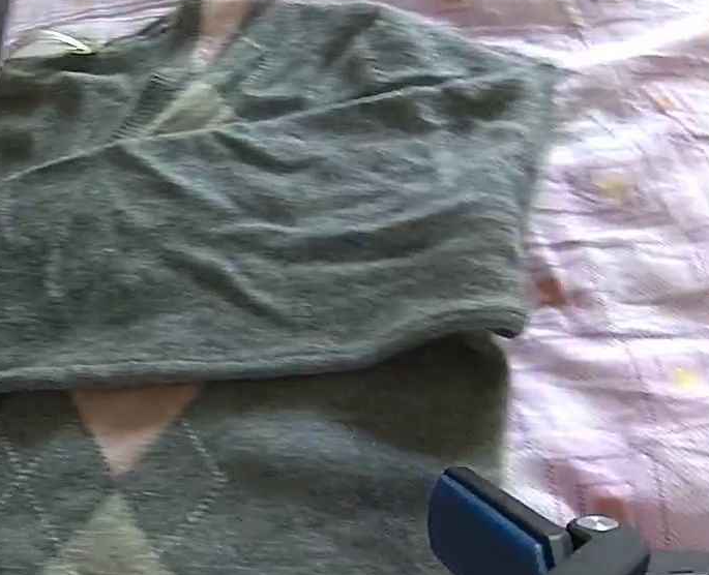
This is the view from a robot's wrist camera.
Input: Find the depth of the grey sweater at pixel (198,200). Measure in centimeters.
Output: 30.0 cm
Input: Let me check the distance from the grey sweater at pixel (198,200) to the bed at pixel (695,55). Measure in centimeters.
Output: 24.2 cm
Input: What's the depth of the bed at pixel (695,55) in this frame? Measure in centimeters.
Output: 33.4 cm
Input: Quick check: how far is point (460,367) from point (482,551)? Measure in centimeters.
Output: 14.7 cm
